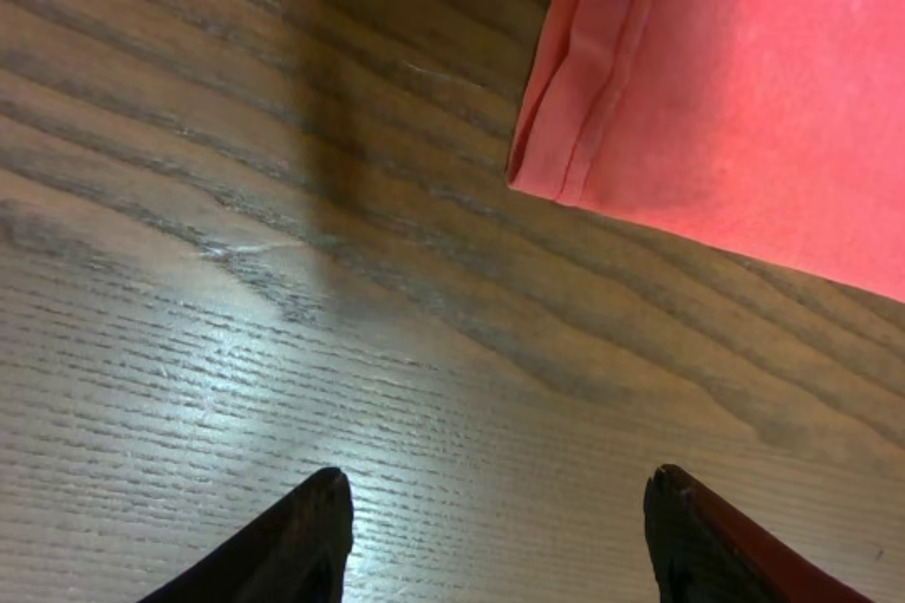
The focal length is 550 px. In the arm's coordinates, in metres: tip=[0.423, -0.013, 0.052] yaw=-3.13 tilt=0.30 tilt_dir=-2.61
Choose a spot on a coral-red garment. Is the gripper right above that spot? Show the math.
Coral-red garment: at (800, 131)
Where the gripper would land: (439, 356)
Error right in the image ≈ 0.105 m
Error up in the image ≈ 0.062 m
Image right, in the arm's axes = (cos(yaw), sin(yaw)) = (cos(-3.13), sin(-3.13)) = (-1.000, -0.012)
Image up, in the arm's axes = (-sin(yaw), cos(yaw)) = (0.012, -1.000)
Move = error right * image right + error up * image up = 0.105 * (-1.000, -0.012) + 0.062 * (0.012, -1.000) = (-0.104, -0.063) m
New position = tip + move = (0.423, -0.013) + (-0.104, -0.063) = (0.319, -0.076) m
Length of the move = sqrt((-0.104)^2 + (-0.063)^2) = 0.122 m
Lined up (within 0.02 m)? 0.122 >= 0.02, so no
